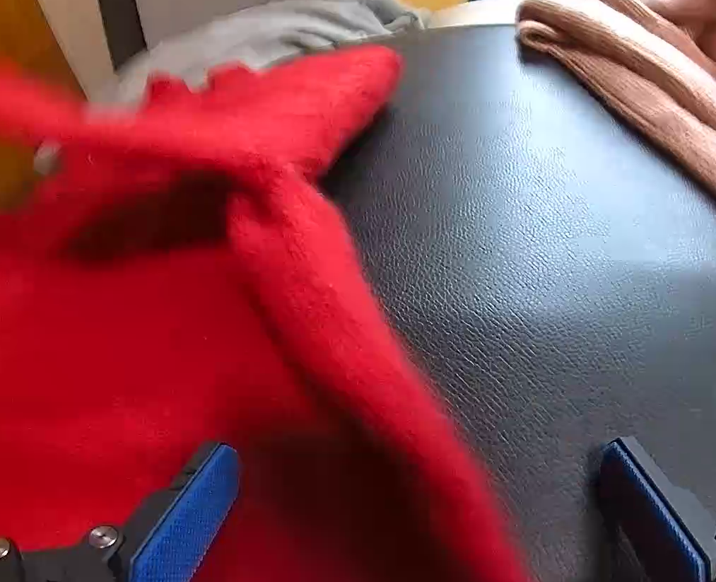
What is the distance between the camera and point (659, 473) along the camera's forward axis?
0.257 ft

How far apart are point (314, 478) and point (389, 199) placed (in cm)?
13.5

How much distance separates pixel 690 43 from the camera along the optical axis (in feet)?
0.672

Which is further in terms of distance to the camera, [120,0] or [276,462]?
[120,0]

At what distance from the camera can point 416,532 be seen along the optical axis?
10.6 centimetres

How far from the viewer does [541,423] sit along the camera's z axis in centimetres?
11.9

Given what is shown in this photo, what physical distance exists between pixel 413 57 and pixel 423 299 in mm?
267

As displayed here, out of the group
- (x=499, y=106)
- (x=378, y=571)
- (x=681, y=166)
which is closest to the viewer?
(x=378, y=571)

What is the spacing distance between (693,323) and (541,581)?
10.3 cm

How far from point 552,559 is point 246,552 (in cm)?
8.9

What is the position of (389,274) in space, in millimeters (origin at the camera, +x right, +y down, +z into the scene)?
(13, -7, 176)

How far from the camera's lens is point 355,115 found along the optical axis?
0.218 m

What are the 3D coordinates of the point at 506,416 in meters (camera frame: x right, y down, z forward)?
(0.045, 0.038, 0.124)

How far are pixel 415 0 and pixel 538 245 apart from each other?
82.5cm

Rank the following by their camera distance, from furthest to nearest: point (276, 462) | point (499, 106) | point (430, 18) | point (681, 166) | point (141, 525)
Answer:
point (430, 18) → point (499, 106) → point (681, 166) → point (276, 462) → point (141, 525)

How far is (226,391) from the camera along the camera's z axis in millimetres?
146

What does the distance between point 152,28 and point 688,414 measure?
47.95 inches

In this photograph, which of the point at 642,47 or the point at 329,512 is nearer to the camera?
the point at 329,512

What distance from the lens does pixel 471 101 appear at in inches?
10.09

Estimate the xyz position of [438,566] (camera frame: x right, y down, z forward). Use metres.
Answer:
(0.020, 0.073, 0.098)

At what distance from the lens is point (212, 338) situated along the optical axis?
0.160 meters

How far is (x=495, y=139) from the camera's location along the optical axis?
0.221 metres

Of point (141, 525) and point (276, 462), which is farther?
point (276, 462)
